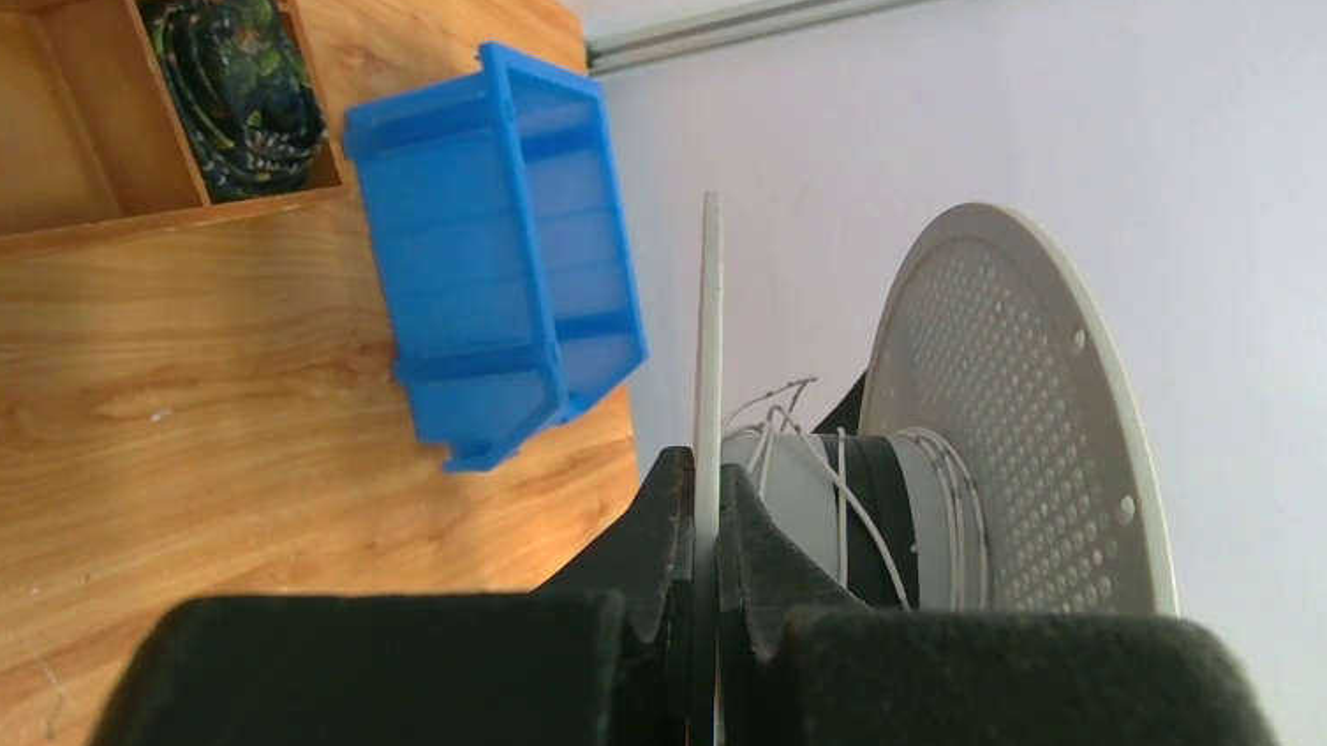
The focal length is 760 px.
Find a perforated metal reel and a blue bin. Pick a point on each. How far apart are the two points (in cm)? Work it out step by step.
Perforated metal reel: at (994, 371), depth ≈ 16.1 cm
Blue bin: at (480, 152), depth ≈ 42.6 cm
Offset across the image ≈ 22.7 cm
Depth offset = 42.6 − 16.1 = 26.5 cm
Distance = √(offset across the image² + depth offset²) = √(22.7² + 26.5²) = 34.9 cm
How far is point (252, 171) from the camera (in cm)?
32.6
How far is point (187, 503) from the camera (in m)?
0.333
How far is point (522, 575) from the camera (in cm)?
58.9
